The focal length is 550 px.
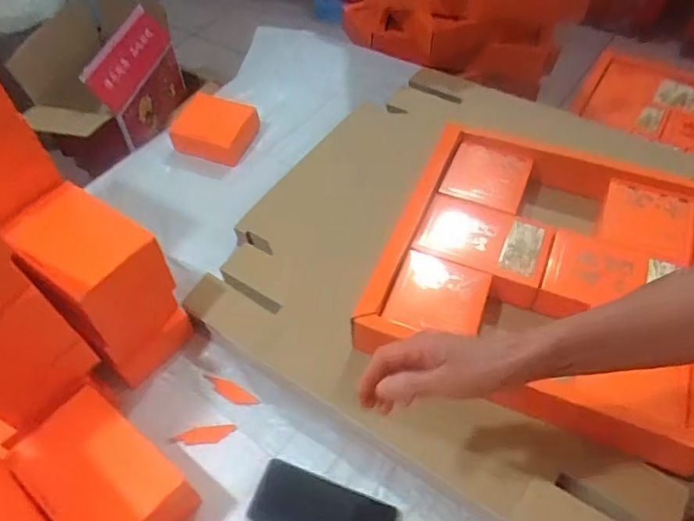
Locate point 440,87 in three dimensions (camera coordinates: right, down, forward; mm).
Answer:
(187, -348, 1127)

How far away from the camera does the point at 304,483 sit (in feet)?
2.127

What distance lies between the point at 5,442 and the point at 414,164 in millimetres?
842

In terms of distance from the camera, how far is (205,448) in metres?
0.684

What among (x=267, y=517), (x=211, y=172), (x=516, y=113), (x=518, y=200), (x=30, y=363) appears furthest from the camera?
(x=516, y=113)

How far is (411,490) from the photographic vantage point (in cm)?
65.6

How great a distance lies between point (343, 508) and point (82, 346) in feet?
1.158

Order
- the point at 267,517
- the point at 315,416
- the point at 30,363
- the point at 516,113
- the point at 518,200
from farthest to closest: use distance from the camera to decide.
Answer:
the point at 516,113
the point at 518,200
the point at 315,416
the point at 267,517
the point at 30,363

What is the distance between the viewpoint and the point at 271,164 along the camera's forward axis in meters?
1.119

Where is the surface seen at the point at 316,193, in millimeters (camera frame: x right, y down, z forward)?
(-59, -129, 1054)

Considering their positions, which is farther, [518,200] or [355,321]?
[518,200]

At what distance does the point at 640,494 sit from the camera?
621 mm

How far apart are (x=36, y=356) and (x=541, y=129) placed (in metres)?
1.045

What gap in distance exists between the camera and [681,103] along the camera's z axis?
4.511 ft

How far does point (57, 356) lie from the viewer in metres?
0.586

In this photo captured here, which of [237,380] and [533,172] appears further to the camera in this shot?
[533,172]

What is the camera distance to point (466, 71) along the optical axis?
1.366 meters

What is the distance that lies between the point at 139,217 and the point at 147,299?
25.4 cm

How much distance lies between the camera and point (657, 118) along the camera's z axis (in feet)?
4.374

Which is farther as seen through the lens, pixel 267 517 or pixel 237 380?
pixel 237 380

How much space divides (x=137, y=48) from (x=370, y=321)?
141.0 cm

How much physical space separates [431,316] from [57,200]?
47.7 cm

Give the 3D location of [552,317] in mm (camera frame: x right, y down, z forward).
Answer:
(270, 74, 748)
